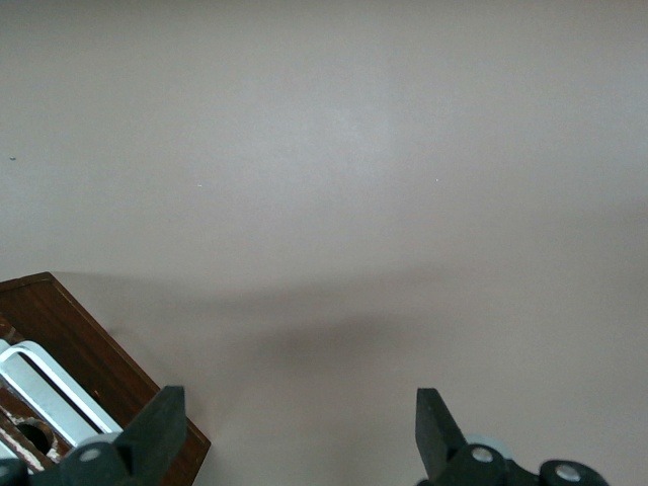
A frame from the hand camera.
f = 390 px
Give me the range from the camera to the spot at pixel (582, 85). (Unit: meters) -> 0.526 meters.
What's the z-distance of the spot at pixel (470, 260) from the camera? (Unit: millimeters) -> 565 millimeters.
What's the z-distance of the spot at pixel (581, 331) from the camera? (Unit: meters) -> 0.581 meters.
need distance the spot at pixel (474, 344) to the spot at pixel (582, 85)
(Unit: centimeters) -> 38.9 centimeters.
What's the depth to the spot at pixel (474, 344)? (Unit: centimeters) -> 58.5 centimeters.
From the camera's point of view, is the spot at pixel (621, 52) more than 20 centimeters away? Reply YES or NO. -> YES.
